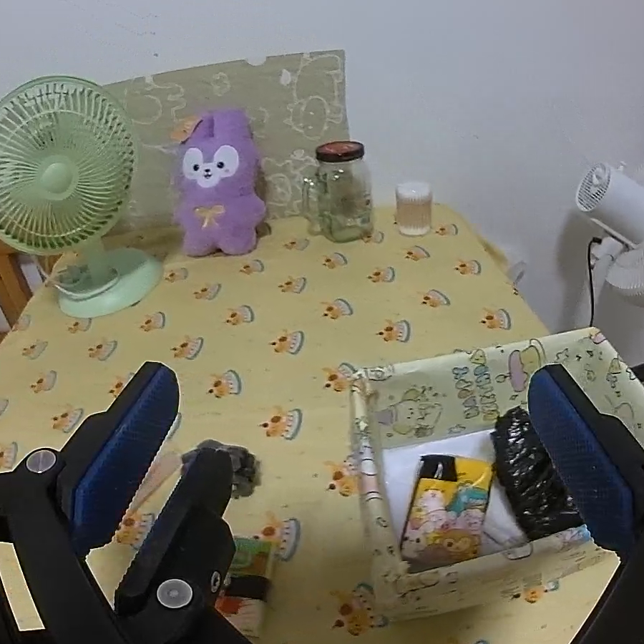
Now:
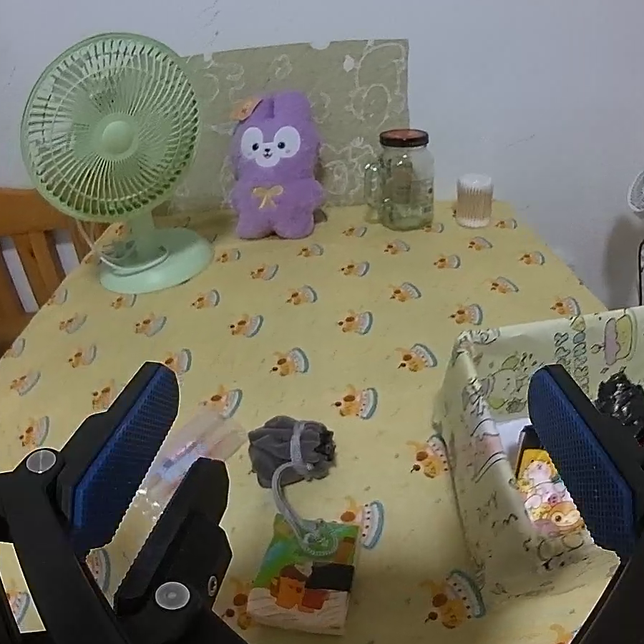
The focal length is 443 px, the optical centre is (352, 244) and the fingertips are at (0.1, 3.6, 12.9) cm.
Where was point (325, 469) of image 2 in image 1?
[248, 488]
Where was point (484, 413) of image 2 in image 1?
[364, 453]
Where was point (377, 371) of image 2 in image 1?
[303, 391]
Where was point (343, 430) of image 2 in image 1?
[268, 451]
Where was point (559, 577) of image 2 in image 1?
[432, 604]
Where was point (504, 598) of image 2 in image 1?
[393, 615]
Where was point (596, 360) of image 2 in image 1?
[503, 388]
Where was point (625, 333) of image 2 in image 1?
[532, 362]
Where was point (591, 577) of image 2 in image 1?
[481, 599]
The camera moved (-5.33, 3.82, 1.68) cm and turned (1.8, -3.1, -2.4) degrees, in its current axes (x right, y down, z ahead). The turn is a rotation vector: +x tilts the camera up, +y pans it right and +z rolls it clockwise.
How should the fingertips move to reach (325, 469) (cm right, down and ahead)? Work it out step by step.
Same point in image 1: (248, 488)
Lens distortion: too large to triangulate
Estimated depth: about 27.5 cm
Right of the camera: about -1.8 cm
Down from the camera: about 15.4 cm
From the fingertips = (right, down, depth) - fingertips = (-1.8, 15.4, 27.5) - (0.1, 3.6, 12.9) = (-1.9, 11.8, 14.6) cm
Between the fingers? no
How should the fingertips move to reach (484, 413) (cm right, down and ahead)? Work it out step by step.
Same point in image 1: (364, 453)
Lens distortion: too large to triangulate
Estimated depth: about 20.7 cm
Right of the camera: about 6.7 cm
Down from the camera: about 8.6 cm
From the fingertips = (right, down, depth) - fingertips = (6.7, 8.6, 20.7) - (0.1, 3.6, 12.9) = (6.6, 5.0, 7.8) cm
Between the fingers? no
